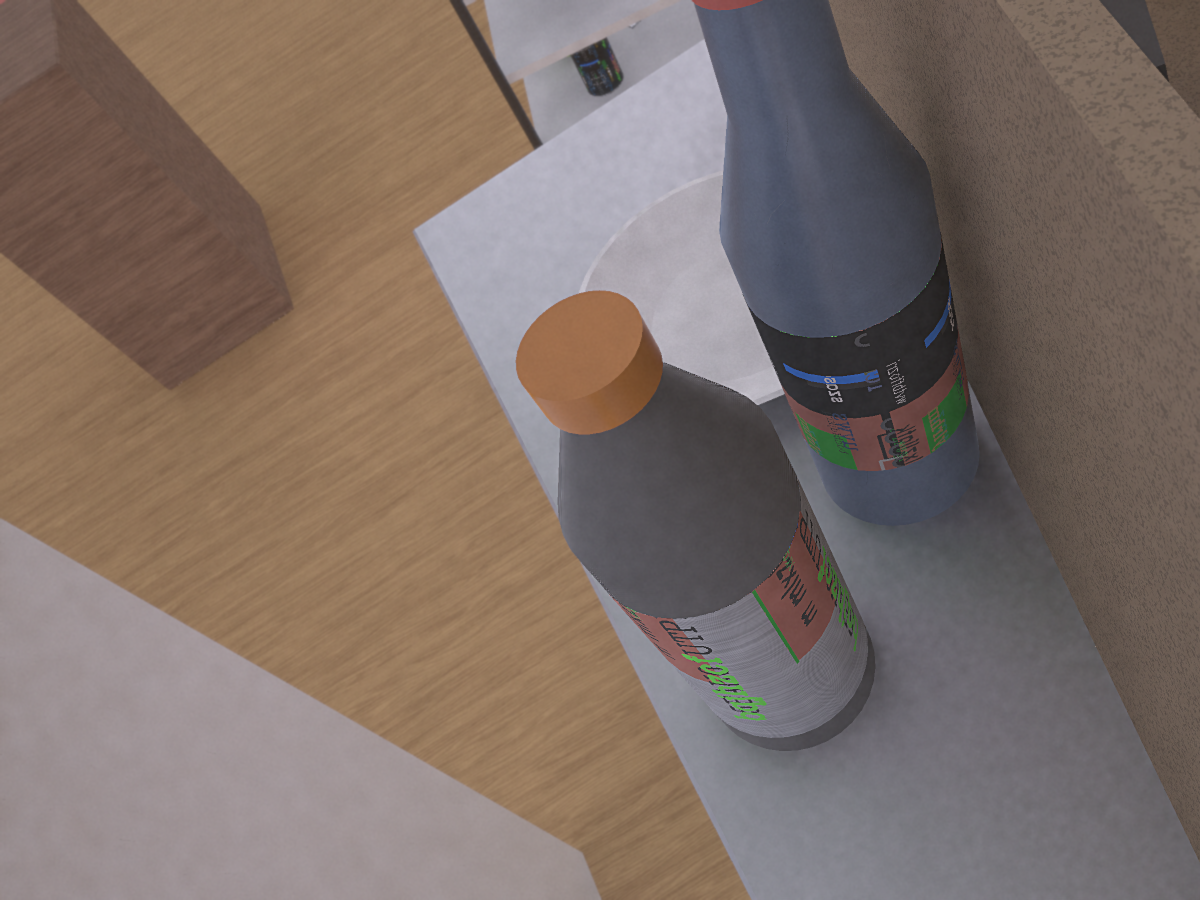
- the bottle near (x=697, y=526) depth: 240 mm.
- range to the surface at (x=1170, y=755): 274 mm.
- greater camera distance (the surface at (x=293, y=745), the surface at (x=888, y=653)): The surface at (x=293, y=745).
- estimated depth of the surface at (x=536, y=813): 1392 mm.
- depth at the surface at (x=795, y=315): 288 mm.
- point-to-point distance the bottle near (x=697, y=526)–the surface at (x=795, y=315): 81 mm.
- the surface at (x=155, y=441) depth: 2180 mm.
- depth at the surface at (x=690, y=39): 1694 mm.
